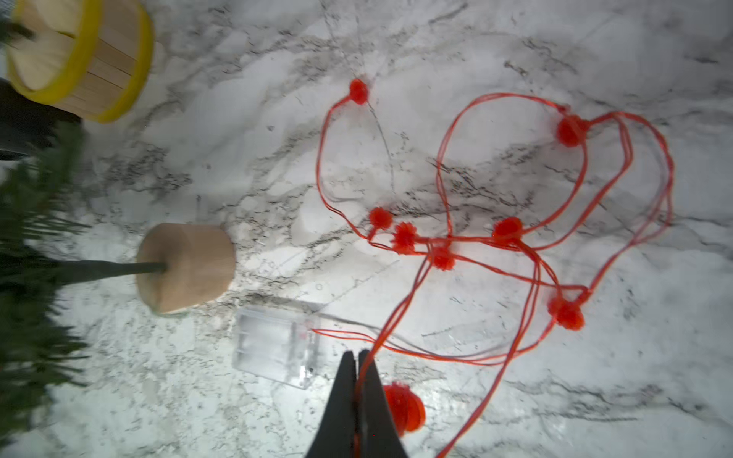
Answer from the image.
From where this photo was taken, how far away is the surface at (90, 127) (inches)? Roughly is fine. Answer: Its depth is about 15 inches.
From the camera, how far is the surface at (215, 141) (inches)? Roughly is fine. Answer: The surface at (215, 141) sits about 11 inches away.
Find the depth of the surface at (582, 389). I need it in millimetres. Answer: Around 167 millimetres.
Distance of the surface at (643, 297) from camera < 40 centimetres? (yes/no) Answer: Yes
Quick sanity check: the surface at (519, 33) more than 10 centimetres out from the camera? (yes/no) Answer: Yes
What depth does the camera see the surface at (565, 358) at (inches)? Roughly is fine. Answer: Roughly 7 inches from the viewpoint.
